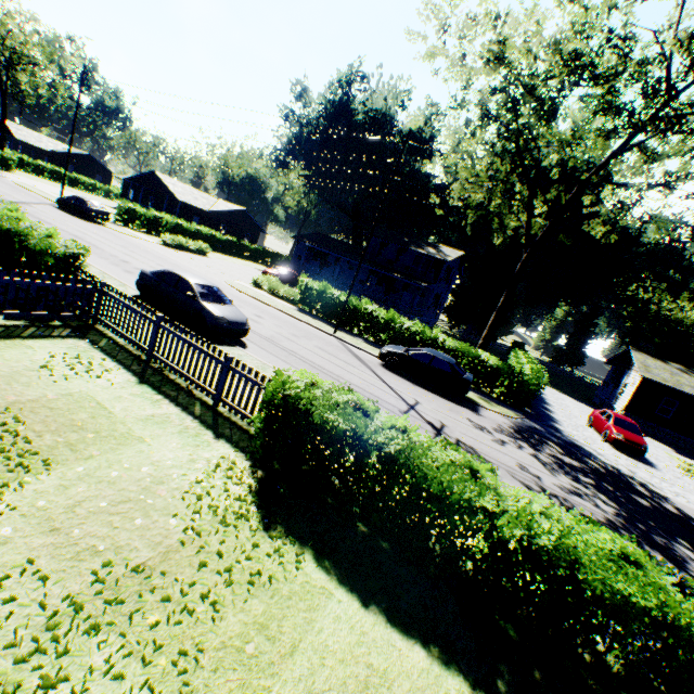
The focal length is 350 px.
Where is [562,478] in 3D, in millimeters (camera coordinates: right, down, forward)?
(7376, 4515, 11891)

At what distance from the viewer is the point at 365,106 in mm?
52562

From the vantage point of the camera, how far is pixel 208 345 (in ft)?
26.7

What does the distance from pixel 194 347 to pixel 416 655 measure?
7.11 meters

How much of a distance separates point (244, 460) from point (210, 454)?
618 mm

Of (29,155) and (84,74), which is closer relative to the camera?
(84,74)

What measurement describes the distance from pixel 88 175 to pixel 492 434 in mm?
86650

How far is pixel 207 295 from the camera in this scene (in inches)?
504

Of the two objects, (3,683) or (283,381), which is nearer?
(3,683)

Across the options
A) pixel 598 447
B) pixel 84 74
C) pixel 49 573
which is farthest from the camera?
pixel 84 74

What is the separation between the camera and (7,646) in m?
2.98

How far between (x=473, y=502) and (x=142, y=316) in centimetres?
875

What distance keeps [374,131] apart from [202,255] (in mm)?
37554

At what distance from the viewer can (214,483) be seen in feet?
18.8

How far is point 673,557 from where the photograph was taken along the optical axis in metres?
9.29

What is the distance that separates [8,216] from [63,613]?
42.2ft

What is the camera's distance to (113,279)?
580 inches

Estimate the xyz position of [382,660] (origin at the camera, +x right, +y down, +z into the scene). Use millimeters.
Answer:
(409, 3640, 4023)

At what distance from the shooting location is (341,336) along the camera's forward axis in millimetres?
20969

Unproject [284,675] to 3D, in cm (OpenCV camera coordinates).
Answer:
(-64, 335, 354)

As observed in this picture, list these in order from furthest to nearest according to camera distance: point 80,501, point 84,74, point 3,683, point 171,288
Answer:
point 84,74
point 171,288
point 80,501
point 3,683

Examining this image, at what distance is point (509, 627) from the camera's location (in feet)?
16.9

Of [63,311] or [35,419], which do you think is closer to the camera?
[35,419]
